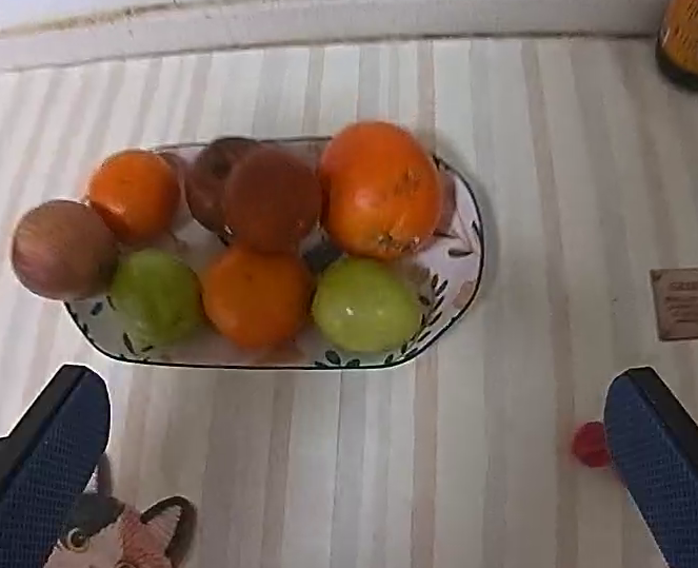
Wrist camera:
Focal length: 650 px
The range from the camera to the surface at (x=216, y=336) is thirty-nine centimetres.
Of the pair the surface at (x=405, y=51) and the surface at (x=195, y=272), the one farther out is the surface at (x=405, y=51).
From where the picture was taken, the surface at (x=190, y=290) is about thirty-seven centimetres away.
